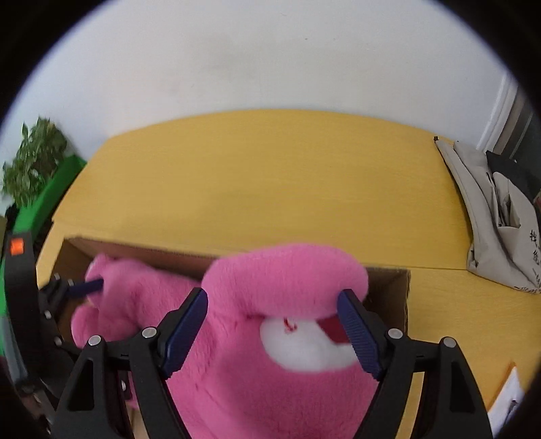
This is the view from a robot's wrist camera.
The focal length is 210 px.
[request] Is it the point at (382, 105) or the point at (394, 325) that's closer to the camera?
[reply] point at (394, 325)
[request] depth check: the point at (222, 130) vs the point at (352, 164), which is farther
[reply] point at (222, 130)
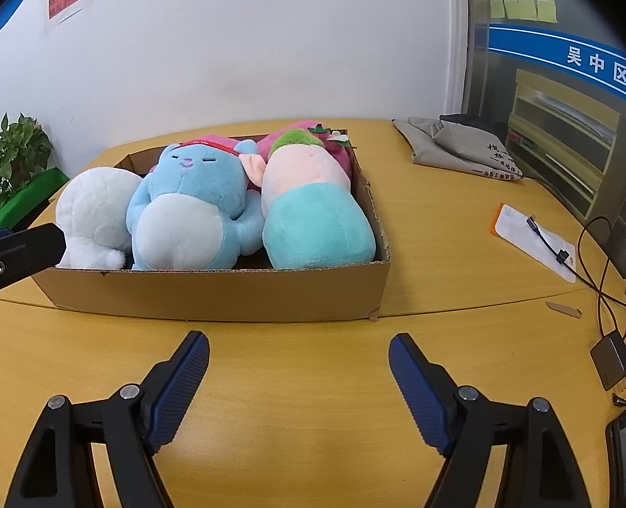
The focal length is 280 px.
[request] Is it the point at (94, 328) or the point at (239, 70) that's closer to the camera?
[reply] point at (94, 328)
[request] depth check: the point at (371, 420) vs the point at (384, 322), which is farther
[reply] point at (384, 322)
